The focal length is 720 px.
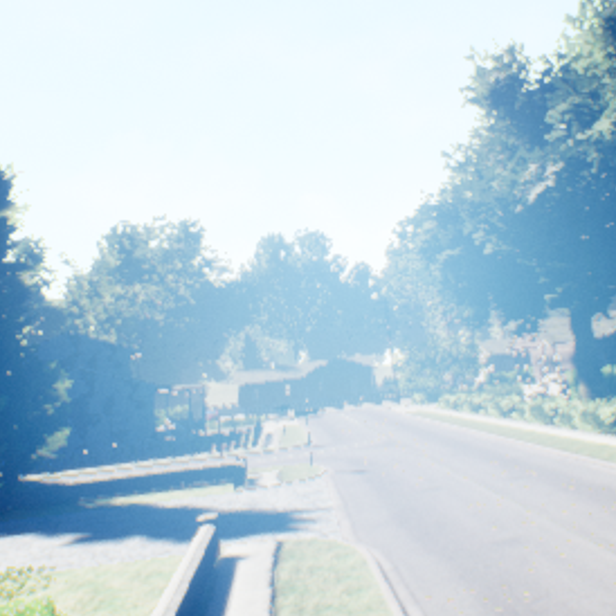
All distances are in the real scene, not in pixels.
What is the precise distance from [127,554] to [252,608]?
24.3ft

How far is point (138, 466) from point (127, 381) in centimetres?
1110

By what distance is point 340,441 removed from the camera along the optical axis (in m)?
45.0

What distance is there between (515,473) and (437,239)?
22514mm

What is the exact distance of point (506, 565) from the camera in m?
14.5

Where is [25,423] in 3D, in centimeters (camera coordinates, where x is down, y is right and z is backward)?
(443, -1127, -2949)

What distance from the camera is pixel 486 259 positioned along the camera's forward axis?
43.9m

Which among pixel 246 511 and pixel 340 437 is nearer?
pixel 246 511

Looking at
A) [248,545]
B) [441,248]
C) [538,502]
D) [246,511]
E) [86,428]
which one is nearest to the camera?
[248,545]

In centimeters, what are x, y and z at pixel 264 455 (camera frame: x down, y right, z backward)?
(807, -251, -4237)

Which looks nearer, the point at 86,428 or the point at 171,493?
the point at 171,493

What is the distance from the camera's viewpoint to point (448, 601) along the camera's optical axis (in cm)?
1282

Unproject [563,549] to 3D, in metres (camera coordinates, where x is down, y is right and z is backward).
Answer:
(4.68, 5.06, -15.12)

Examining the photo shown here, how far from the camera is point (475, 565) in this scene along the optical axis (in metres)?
14.8

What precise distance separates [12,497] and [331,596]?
22.6 metres

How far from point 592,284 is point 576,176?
6151mm

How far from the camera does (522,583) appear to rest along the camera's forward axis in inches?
523

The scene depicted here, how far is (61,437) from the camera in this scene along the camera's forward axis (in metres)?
32.7

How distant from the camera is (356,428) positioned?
180 ft

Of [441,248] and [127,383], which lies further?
[127,383]

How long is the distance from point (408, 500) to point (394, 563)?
22.9 ft

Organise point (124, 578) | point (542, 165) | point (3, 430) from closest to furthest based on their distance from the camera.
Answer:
point (124, 578), point (3, 430), point (542, 165)

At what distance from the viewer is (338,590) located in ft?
45.3
